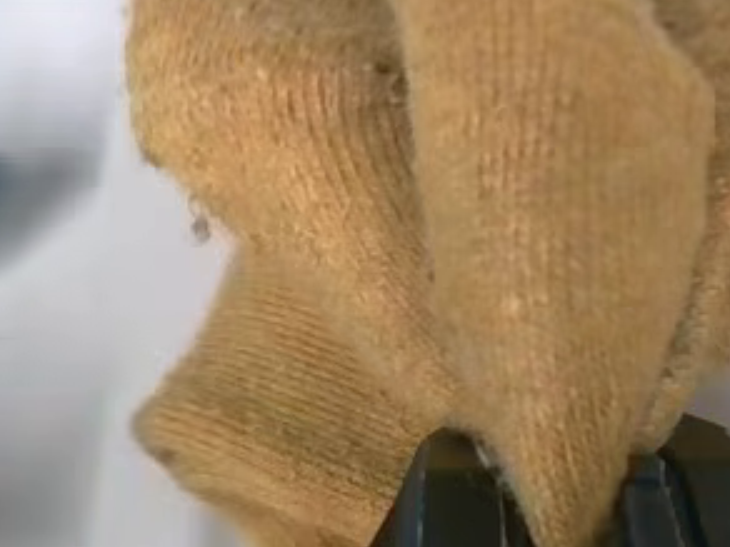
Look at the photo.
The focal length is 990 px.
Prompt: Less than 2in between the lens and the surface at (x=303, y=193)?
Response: no

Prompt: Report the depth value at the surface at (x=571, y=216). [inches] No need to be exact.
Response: 3in, roughly.

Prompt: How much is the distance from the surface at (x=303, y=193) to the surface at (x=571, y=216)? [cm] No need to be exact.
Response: About 3cm, straight-line.

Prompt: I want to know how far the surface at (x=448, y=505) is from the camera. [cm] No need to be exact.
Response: 7cm.

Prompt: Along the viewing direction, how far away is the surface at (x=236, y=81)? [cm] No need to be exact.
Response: Its depth is about 9cm.

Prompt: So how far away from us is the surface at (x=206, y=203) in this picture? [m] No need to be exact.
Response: Somewhere near 0.10m.

